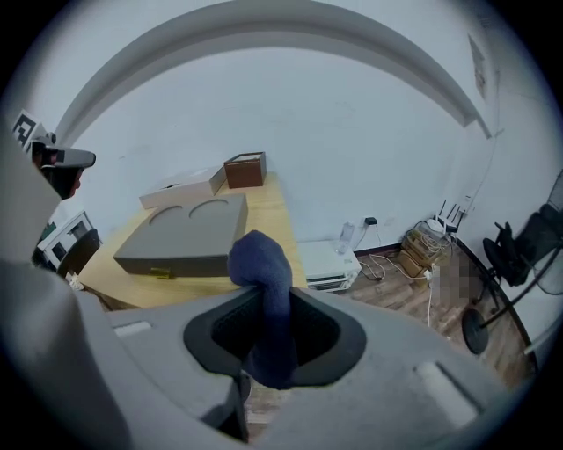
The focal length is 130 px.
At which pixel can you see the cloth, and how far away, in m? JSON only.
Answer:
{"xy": [260, 264], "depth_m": 0.102}

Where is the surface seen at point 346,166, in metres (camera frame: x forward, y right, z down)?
(0.629, 0.355, -0.297)

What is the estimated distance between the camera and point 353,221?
83.6 cm

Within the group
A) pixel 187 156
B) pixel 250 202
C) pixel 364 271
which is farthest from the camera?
pixel 364 271

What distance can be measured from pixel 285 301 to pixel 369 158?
81.6 centimetres

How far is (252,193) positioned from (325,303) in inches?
15.34

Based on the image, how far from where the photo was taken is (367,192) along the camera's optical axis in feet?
2.362

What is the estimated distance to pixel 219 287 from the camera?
0.527 feet

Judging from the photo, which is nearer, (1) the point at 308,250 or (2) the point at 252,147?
(2) the point at 252,147

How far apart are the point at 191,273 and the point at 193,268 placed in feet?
0.051

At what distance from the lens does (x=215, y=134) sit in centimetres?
50.1

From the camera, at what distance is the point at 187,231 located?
0.191 metres

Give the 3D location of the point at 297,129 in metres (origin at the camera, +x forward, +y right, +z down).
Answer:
(0.522, 0.085, -0.417)

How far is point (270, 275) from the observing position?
9.9 centimetres

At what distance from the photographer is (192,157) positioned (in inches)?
21.42

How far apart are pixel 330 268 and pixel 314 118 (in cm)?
77.6

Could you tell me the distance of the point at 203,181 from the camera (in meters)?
0.383

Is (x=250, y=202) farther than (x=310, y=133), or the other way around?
(x=310, y=133)
